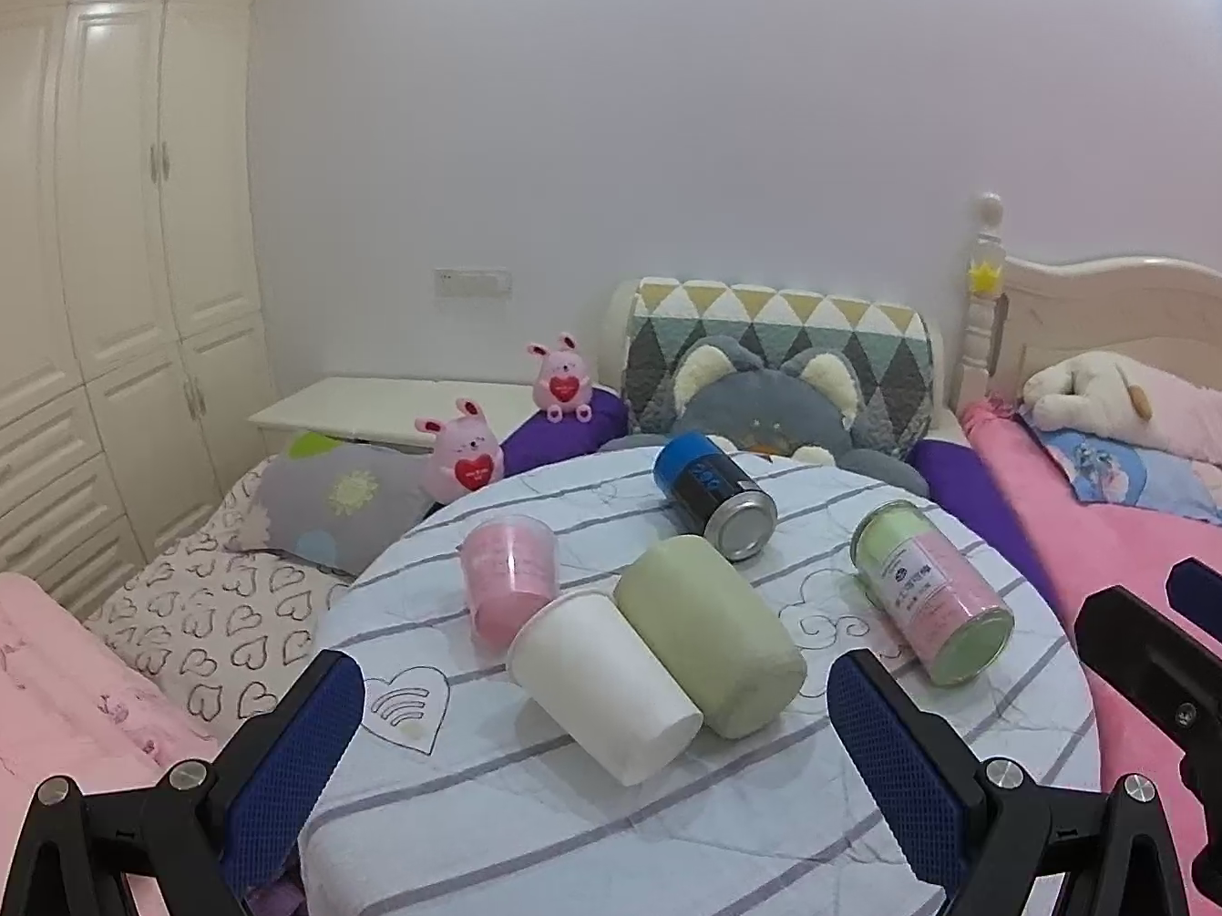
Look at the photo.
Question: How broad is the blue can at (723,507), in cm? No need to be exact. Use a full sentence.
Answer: For the blue can at (723,507), the width is 6 centimeters.

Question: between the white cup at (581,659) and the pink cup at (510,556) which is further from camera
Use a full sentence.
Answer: Given the white cup at (581,659) and the pink cup at (510,556), the farther one from the lens is the pink cup.

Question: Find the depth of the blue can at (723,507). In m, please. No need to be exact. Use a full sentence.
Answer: Measured from the camera, the blue can at (723,507) is 0.40 meters away.

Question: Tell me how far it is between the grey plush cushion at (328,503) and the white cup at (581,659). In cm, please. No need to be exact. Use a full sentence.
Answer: The distance of the grey plush cushion at (328,503) from the white cup at (581,659) is about 104 centimeters.

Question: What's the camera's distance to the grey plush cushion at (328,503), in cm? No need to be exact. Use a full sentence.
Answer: Measured from the camera, the grey plush cushion at (328,503) is 113 centimeters away.

